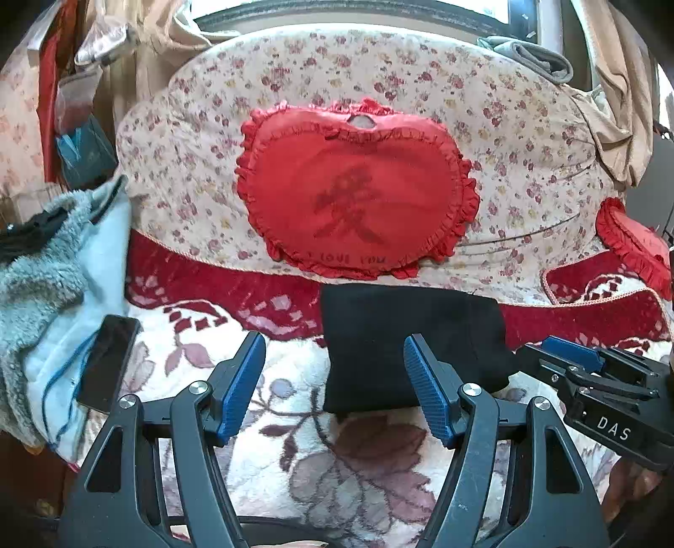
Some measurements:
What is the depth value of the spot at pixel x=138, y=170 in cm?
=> Approximately 54.7 centimetres.
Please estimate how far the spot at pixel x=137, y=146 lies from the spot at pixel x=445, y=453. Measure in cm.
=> approx 93.0 centimetres
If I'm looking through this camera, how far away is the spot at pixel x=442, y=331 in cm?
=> The camera is 26.6 centimetres from the spot at pixel x=442, y=331.
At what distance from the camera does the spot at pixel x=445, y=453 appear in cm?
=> I'd estimate 20.5 centimetres.
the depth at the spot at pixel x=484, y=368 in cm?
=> 22.9 centimetres.
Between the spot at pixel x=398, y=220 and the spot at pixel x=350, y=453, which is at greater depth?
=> My answer is the spot at pixel x=398, y=220.
